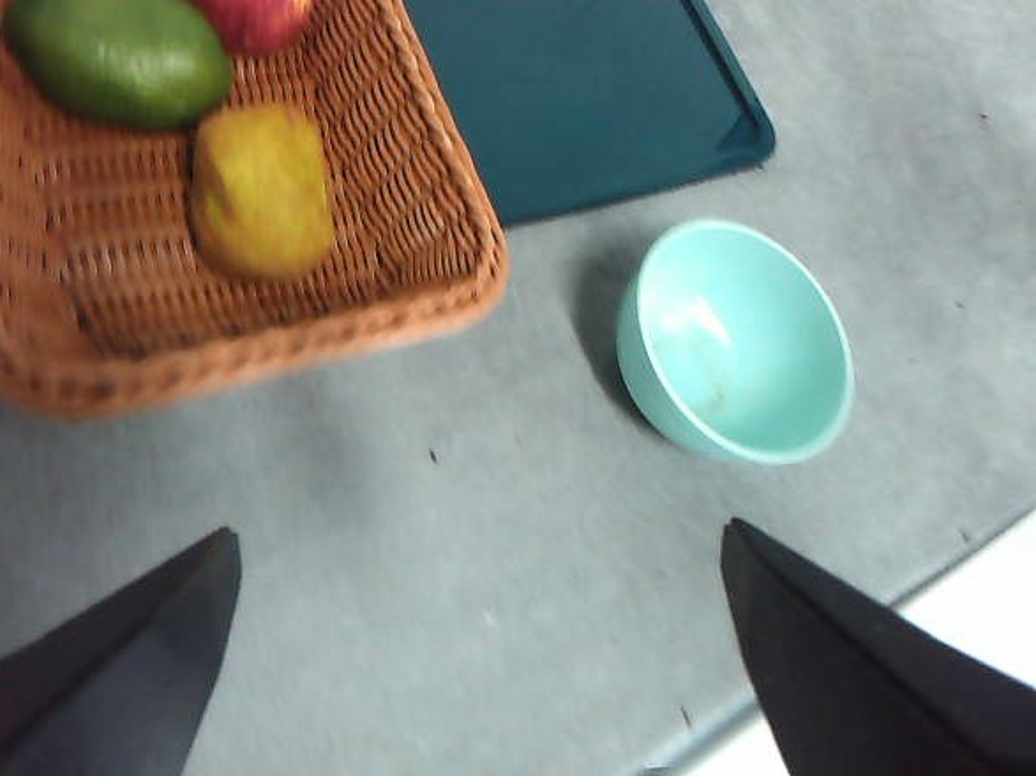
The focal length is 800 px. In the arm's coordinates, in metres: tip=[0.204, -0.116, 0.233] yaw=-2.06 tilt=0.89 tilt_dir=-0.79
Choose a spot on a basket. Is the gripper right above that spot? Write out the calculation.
Basket: at (436, 263)
Spot straight below the gripper: (298, 680)
Offset right in the picture ≈ 0.036 m
Offset up in the picture ≈ 0.163 m
Picture right, in the arm's axes = (cos(yaw), sin(yaw)) = (cos(-2.06), sin(-2.06)) = (-0.470, -0.883)
Picture up, in the arm's axes = (-sin(yaw), cos(yaw)) = (0.883, -0.470)
Move = offset right × picture right + offset up × picture up = 0.036 × (-0.470, -0.883) + 0.163 × (0.883, -0.470) = (0.127, -0.108) m
New position = tip + move = (0.204, -0.116) + (0.127, -0.108) = (0.331, -0.224) m
Length of the move = √(0.127² + (-0.108)²) = 0.167 m
Lined up (within 0.02 m)? 0.167 ≥ 0.02, so no
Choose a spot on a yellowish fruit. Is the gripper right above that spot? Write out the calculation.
Yellowish fruit: at (263, 187)
Spot straight below the gripper: (298, 680)
Offset right in the picture ≈ -0.039 m
Offset up in the picture ≈ 0.167 m
Picture right, in the arm's axes = (cos(yaw), sin(yaw)) = (cos(-2.06), sin(-2.06)) = (-0.470, -0.883)
Picture up, in the arm's axes = (-sin(yaw), cos(yaw)) = (0.883, -0.470)
Move = offset right × picture right + offset up × picture up = -0.039 × (-0.470, -0.883) + 0.167 × (0.883, -0.470) = (0.166, -0.044) m
New position = tip + move = (0.204, -0.116) + (0.166, -0.044) = (0.370, -0.160) m
Length of the move = √(0.166² + (-0.044)²) = 0.172 m
Lined up (within 0.02 m)? 0.172 ≥ 0.02, so no
